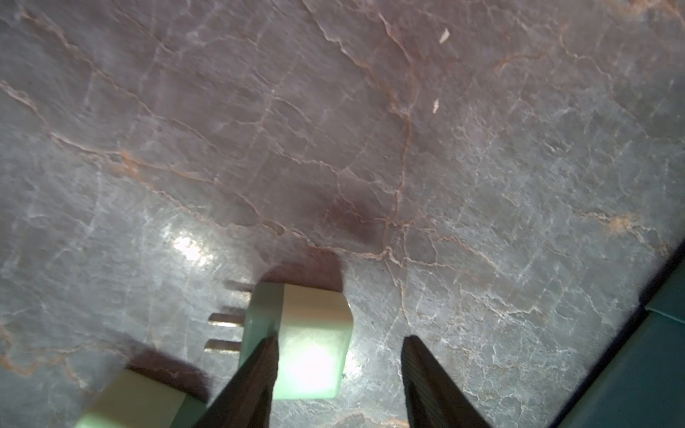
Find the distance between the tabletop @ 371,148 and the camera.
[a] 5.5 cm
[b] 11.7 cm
b
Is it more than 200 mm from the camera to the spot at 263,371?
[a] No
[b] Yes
a
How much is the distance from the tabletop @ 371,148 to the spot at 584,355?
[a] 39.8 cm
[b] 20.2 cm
b
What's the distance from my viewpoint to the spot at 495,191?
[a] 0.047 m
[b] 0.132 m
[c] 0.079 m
b
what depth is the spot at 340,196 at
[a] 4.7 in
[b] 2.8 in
a
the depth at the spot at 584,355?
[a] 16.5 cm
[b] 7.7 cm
a
